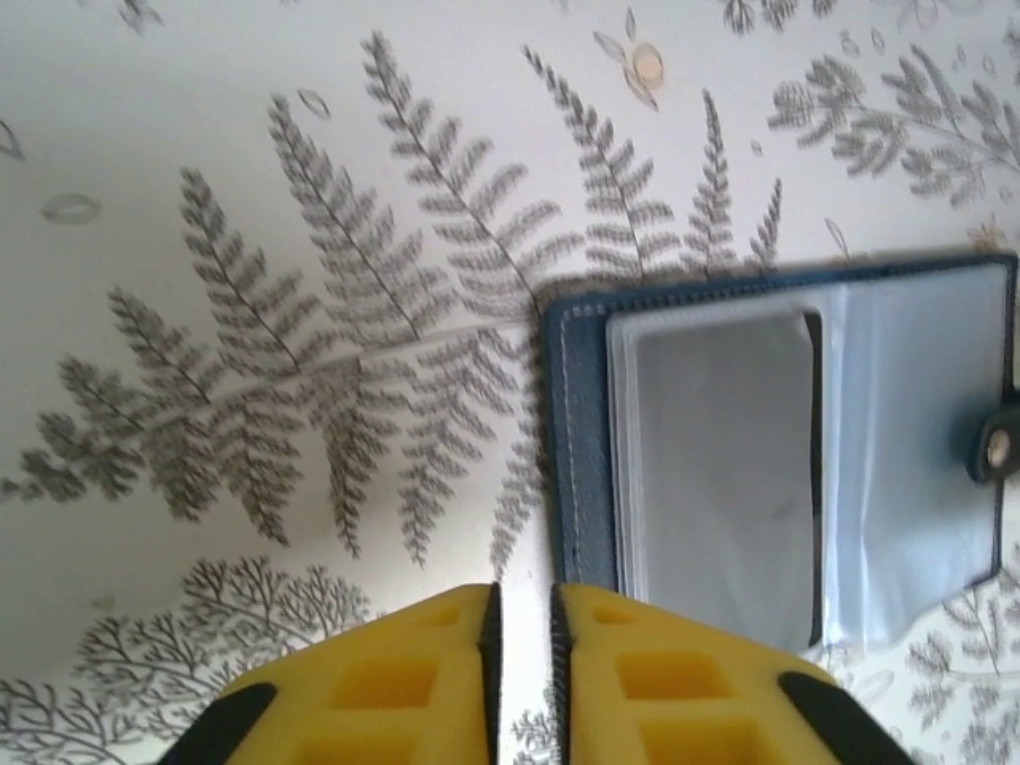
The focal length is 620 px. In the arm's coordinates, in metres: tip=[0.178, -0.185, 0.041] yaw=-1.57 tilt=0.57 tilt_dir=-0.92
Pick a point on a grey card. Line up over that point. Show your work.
Grey card: pixel (721, 455)
Where the gripper would land: (454, 544)
Gap right in the picture ~ 0.061 m
Gap up in the picture ~ 0.012 m
Picture right, in the arm's axes = (cos(yaw), sin(yaw)) = (cos(-1.57), sin(-1.57)) = (0.001, -1.000)
Picture up, in the arm's axes = (-sin(yaw), cos(yaw)) = (1.000, 0.001)
Move = gap right * picture right + gap up * picture up = 0.061 * (0.001, -1.000) + 0.012 * (1.000, 0.001) = (0.012, -0.061) m
Target = tip + move = (0.178, -0.185) + (0.012, -0.061) = (0.190, -0.246) m
Distance to move = sqrt(0.012**2 + (-0.061)**2) = 0.062 m
Lined up before the move (within 0.02 m)? 0.062 >= 0.02, so no
